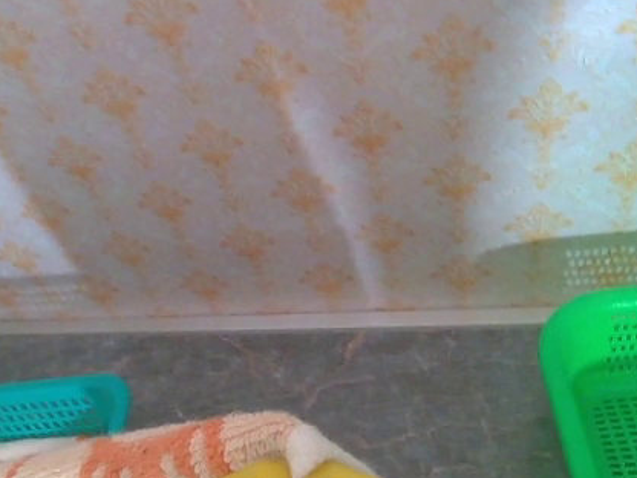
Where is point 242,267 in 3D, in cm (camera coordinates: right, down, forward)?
(-8.3, 3.1, 65.3)

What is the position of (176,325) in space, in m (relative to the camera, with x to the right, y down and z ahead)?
(-0.170, 0.104, 0.709)

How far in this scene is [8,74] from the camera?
51.2cm

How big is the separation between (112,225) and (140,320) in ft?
0.482

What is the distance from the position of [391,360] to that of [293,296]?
0.450 ft

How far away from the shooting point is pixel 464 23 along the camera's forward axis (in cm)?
44.0

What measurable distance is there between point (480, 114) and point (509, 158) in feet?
0.173

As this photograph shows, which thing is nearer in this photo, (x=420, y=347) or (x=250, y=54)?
(x=250, y=54)

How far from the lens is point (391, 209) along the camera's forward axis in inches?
22.46

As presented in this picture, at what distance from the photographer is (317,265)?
637 mm

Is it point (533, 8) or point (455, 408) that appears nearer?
point (533, 8)

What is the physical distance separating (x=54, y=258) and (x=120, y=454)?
62.3cm

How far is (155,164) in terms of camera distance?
565mm

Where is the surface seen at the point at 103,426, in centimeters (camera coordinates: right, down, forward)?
(-20.2, 17.6, 54.7)

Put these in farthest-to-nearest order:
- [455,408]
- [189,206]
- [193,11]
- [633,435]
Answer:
[189,206] > [455,408] > [633,435] > [193,11]

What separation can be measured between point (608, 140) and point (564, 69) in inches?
3.09

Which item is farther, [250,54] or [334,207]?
[334,207]

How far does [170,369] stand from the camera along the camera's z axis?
0.652m

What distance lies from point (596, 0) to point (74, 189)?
487mm

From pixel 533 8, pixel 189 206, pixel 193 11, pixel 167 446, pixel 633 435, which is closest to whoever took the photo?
pixel 167 446

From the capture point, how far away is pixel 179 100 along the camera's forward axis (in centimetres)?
51.2

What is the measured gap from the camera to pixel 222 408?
1.977 feet

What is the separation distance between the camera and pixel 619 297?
1.616 feet
